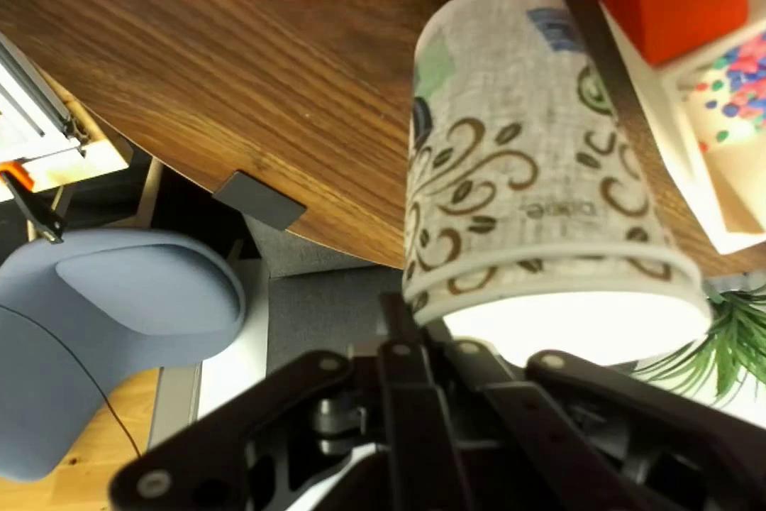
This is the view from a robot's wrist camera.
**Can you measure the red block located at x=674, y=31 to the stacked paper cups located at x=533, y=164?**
3.3 inches.

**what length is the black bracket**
2.0 inches.

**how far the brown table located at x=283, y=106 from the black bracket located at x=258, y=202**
2.7 inches.

